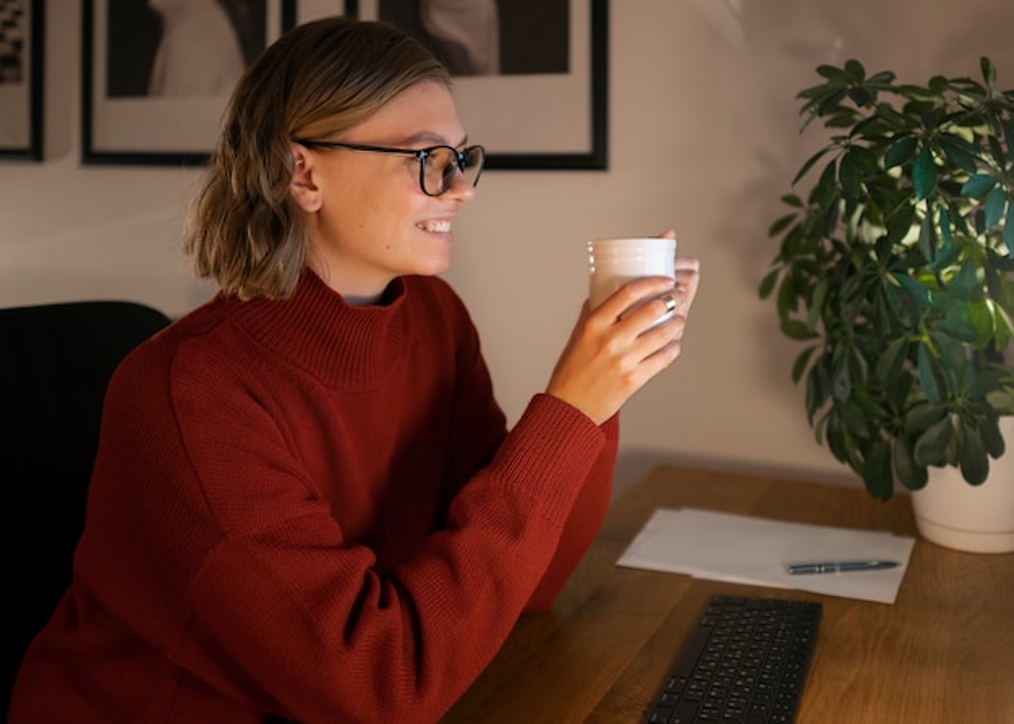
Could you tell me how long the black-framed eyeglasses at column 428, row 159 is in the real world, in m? 0.18 m.
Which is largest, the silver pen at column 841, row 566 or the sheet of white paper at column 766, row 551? The sheet of white paper.
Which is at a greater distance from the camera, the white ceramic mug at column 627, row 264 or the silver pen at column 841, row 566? The silver pen.
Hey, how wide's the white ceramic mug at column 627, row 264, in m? 0.08 m.
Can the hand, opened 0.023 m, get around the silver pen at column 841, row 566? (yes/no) Yes.
